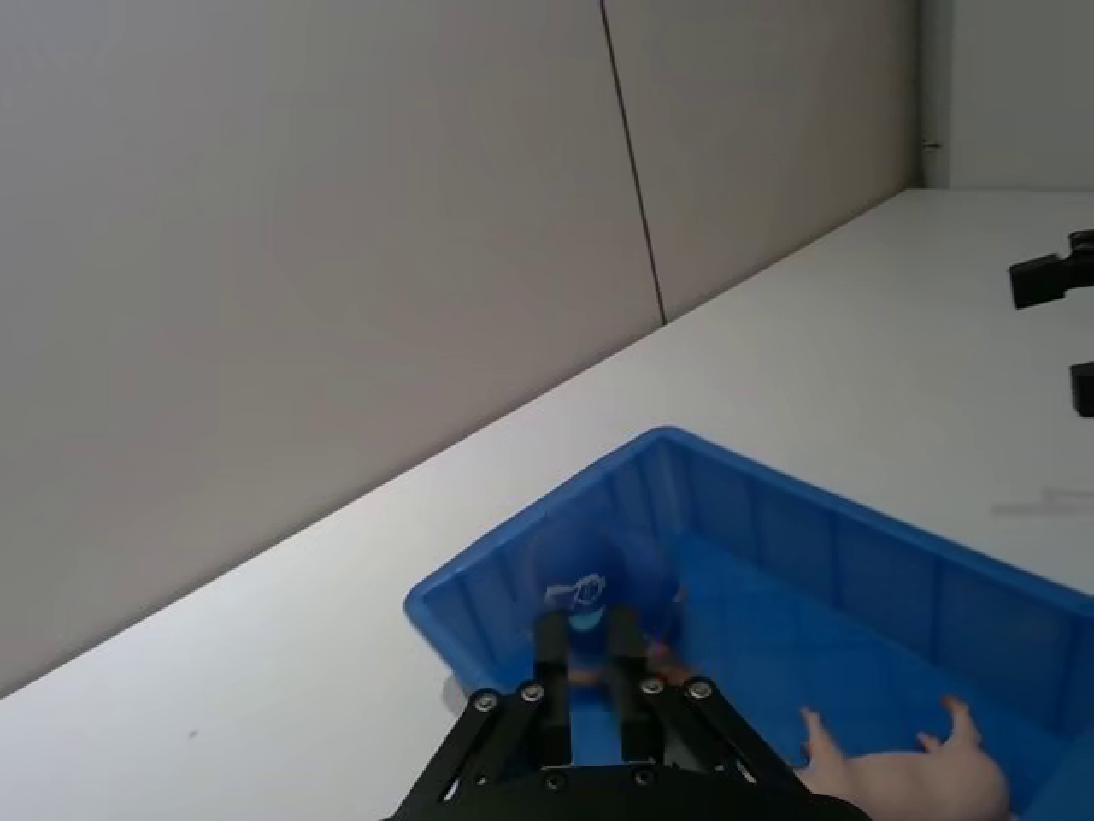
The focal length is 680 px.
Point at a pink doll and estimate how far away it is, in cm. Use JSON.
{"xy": [893, 777], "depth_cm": 23.0}
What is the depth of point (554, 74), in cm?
54.0
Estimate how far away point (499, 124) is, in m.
0.525
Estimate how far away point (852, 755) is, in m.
0.269
